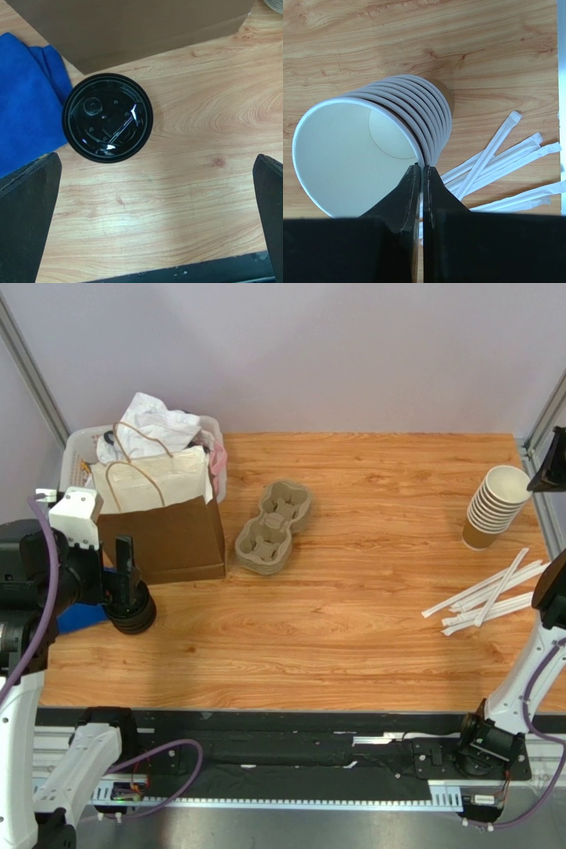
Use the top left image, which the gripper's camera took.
### How much is the width of the takeout coffee located at 107,117 (inches)? A rough figure will do.
4 inches

